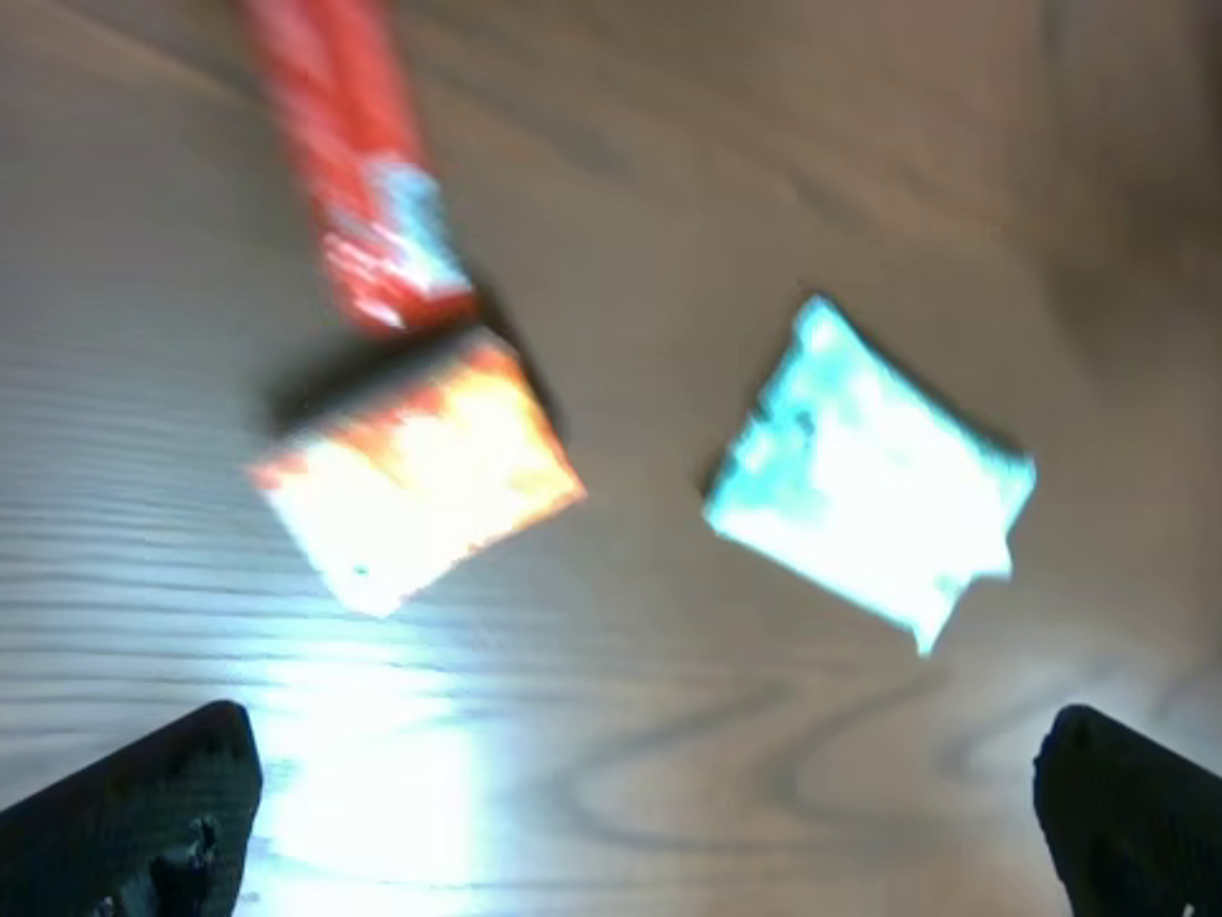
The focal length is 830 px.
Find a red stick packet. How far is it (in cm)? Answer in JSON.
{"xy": [337, 80], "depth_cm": 21.3}
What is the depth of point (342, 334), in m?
0.237
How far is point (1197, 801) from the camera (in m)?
0.070
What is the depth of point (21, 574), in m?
0.222
